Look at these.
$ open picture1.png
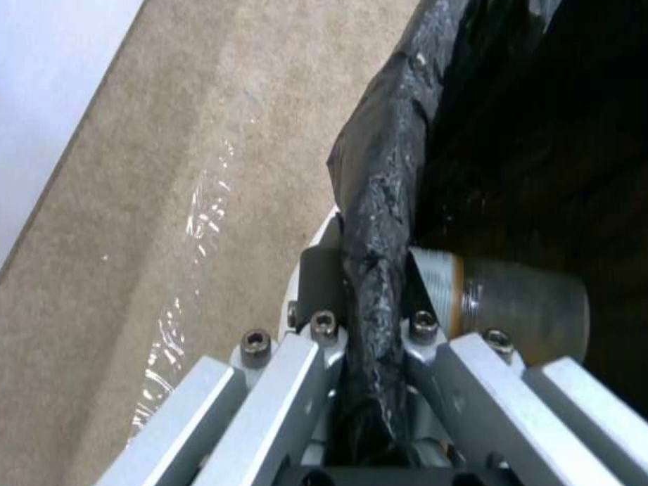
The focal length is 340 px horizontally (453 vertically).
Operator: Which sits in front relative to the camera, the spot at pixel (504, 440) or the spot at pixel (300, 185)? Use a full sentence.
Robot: Of the spot at pixel (504, 440) and the spot at pixel (300, 185), the lower depth value goes to the spot at pixel (504, 440).
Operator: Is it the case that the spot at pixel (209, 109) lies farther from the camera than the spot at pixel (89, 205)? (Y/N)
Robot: Y
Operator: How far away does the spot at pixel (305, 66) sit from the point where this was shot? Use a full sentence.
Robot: Seen from the camera, the spot at pixel (305, 66) lies at a depth of 25.2 inches.
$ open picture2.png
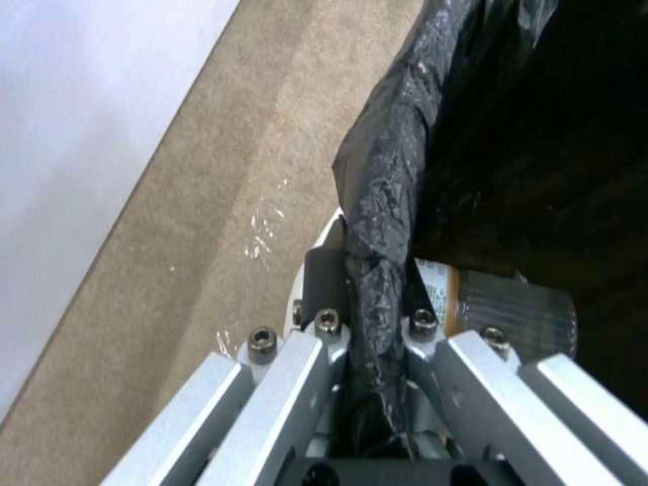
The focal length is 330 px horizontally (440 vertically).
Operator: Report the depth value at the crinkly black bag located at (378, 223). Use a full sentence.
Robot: The crinkly black bag located at (378, 223) appears at a camera distance of 4.3 inches.
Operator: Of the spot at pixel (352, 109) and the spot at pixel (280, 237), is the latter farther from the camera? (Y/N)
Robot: N
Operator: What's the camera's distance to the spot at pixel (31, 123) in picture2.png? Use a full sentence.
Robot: Measured from the camera, the spot at pixel (31, 123) in picture2.png is 11.4 inches away.
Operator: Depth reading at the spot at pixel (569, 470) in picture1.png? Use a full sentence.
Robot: From where the picture was taken, the spot at pixel (569, 470) in picture1.png is about 2.2 inches away.
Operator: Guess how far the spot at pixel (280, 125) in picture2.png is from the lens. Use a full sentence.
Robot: The estimated depth of the spot at pixel (280, 125) in picture2.png from the camera is 24.1 inches.
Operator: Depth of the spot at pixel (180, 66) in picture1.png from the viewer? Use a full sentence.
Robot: The camera sees the spot at pixel (180, 66) in picture1.png at a depth of 22.3 inches.
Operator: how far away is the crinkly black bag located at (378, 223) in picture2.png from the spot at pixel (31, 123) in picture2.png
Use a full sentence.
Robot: The spot at pixel (31, 123) in picture2.png and the crinkly black bag located at (378, 223) in picture2.png are 13.3 inches apart.
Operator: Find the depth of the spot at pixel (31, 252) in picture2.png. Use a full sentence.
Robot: The camera is separated from the spot at pixel (31, 252) in picture2.png by 13.2 inches.
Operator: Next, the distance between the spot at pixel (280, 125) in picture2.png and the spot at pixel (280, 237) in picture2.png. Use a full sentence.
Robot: The spot at pixel (280, 125) in picture2.png and the spot at pixel (280, 237) in picture2.png sit about 6.9 inches from each other.
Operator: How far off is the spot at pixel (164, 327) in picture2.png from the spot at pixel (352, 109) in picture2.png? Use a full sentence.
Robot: The direct distance between the spot at pixel (352, 109) in picture2.png and the spot at pixel (164, 327) in picture2.png works out to 17.9 inches.
